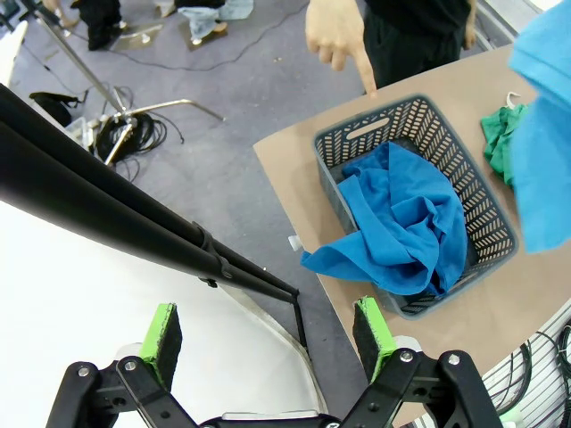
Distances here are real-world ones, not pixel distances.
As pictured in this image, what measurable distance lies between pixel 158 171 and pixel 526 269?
1674 mm

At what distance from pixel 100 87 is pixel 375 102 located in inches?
51.54

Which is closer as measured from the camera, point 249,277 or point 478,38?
point 249,277

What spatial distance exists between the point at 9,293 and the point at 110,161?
1545 mm

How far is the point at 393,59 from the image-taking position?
81.8 cm

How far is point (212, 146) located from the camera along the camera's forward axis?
1660 millimetres

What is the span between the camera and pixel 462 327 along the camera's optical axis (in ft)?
1.586

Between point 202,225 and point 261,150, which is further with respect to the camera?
point 202,225

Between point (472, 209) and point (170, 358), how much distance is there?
0.521 metres

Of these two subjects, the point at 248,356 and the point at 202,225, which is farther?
the point at 202,225

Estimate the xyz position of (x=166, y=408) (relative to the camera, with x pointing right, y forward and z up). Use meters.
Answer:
(-0.032, 0.073, -0.052)

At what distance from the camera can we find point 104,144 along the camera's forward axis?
1.739m

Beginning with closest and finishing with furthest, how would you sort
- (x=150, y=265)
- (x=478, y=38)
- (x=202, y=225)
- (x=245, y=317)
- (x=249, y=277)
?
(x=249, y=277) < (x=150, y=265) < (x=245, y=317) < (x=202, y=225) < (x=478, y=38)

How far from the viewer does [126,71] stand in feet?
6.359

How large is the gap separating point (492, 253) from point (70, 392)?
56.9 cm

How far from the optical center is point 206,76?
1.819m

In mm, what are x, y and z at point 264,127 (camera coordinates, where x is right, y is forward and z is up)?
(-104, 1659, 467)

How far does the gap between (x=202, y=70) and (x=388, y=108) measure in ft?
5.498

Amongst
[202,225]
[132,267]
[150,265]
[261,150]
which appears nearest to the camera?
[261,150]

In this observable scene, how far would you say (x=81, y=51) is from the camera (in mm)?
2118

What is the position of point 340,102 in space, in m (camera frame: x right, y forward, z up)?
(0.302, 1.654, 0.613)

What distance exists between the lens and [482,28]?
177.6 cm

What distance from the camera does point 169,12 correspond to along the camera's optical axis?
2060mm
